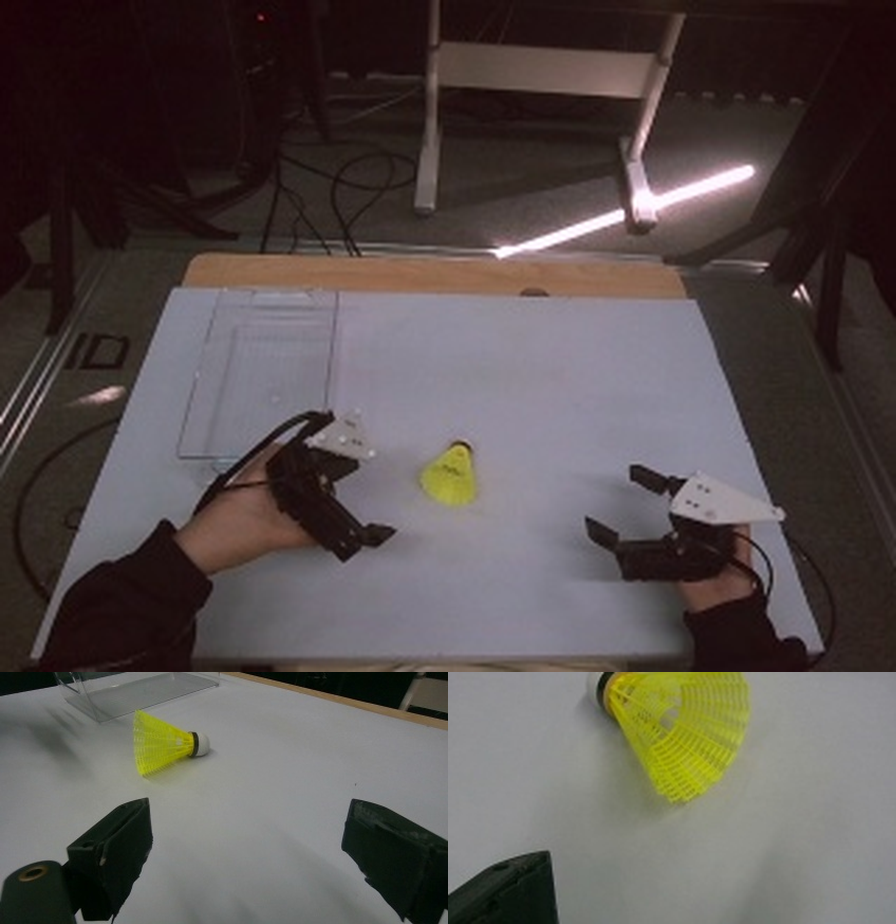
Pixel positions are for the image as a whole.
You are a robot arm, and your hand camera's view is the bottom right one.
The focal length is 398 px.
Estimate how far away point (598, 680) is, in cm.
19.3
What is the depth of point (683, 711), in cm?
20.0
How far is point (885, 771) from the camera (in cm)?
21.8
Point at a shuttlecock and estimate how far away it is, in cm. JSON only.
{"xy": [681, 723], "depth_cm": 20.5}
